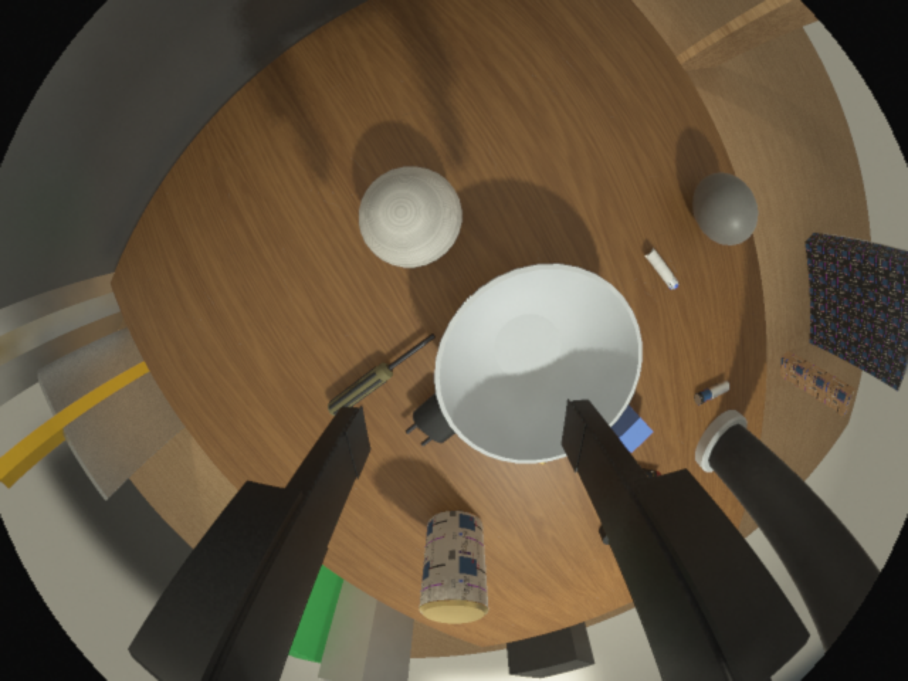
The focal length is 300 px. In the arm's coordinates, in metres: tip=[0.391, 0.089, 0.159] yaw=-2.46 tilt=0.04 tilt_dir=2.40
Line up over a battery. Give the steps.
Battery: at (661, 268)
Where the gripper would land: (462, 339)
Offset right in the picture ≈ 0.174 m
Offset up in the picture ≈ 0.053 m
Picture right, in the arm's axes = (cos(yaw), sin(yaw)) = (cos(-2.46), sin(-2.46)) = (-0.777, -0.630)
Picture up, in the arm's axes = (-sin(yaw), cos(yaw)) = (0.630, -0.777)
Move = offset right * picture right + offset up * picture up = 0.174 * (-0.777, -0.630) + 0.053 * (0.630, -0.777) = (-0.102, -0.151) m
Target = tip + move = (0.391, 0.089) + (-0.102, -0.151) = (0.289, -0.062) m
Distance to move = sqrt((-0.102)^2 + (-0.151)^2) = 0.182 m
Lined up before the move (within 0.02 m)? 0.182 >= 0.02, so no
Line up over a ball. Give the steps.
Ball: at (410, 216)
Where the gripper would land: (462, 339)
Offset right in the picture ≈ -0.025 m
Offset up in the picture ≈ 0.085 m
Picture right, in the arm's axes = (cos(yaw), sin(yaw)) = (cos(-2.46), sin(-2.46)) = (-0.777, -0.630)
Picture up, in the arm's axes = (-sin(yaw), cos(yaw)) = (0.630, -0.777)
Move = offset right * picture right + offset up * picture up = -0.025 * (-0.777, -0.630) + 0.085 * (0.630, -0.777) = (0.073, -0.050) m
Target = tip + move = (0.391, 0.089) + (0.073, -0.050) = (0.464, 0.039) m
Distance to move = sqrt(0.073^2 + (-0.050)^2) = 0.088 m
Lined up before the move (within 0.02 m)? 0.088 >= 0.02, so no
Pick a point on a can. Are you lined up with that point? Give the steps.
Can: at (454, 569)
Where the gripper would land: (462, 339)
Offset right in the picture ≈ -0.013 m
Offset up in the picture ≈ -0.208 m
Picture right, in the arm's axes = (cos(yaw), sin(yaw)) = (cos(-2.46), sin(-2.46)) = (-0.777, -0.630)
Picture up, in the arm's axes = (-sin(yaw), cos(yaw)) = (0.630, -0.777)
Move = offset right * picture right + offset up * picture up = -0.013 * (-0.777, -0.630) + (-0.208) * (0.630, -0.777) = (-0.121, 0.170) m
Target = tip + move = (0.391, 0.089) + (-0.121, 0.170) = (0.270, 0.259) m
Distance to move = sqrt((-0.121)^2 + 0.170^2) = 0.209 m
Lined up (within 0.02 m)? 0.209 >= 0.02, so no
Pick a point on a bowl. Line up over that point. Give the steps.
Bowl: at (535, 359)
Where the gripper would land: (462, 339)
Offset right in the picture ≈ 0.061 m
Offset up in the picture ≈ -0.026 m
Picture right, in the arm's axes = (cos(yaw), sin(yaw)) = (cos(-2.46), sin(-2.46)) = (-0.777, -0.630)
Picture up, in the arm's axes = (-sin(yaw), cos(yaw)) = (0.630, -0.777)
Move = offset right * picture right + offset up * picture up = 0.061 * (-0.777, -0.630) + (-0.026) * (0.630, -0.777) = (-0.064, -0.018) m
Target = tip + move = (0.391, 0.089) + (-0.064, -0.018) = (0.327, 0.071) m
Distance to move = sqrt((-0.064)^2 + (-0.018)^2) = 0.066 m
Lined up before the move (within 0.02 m)? 0.066 >= 0.02, so no
